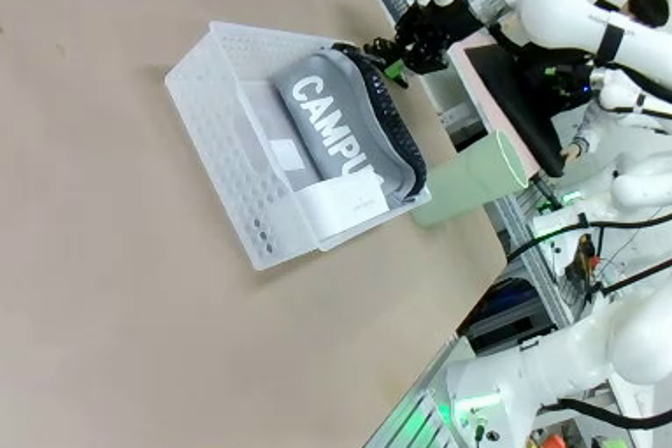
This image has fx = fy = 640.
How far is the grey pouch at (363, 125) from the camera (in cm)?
69.3
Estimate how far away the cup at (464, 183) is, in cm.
85.3
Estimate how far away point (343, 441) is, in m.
0.552
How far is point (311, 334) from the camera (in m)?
0.577
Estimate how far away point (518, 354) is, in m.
1.015
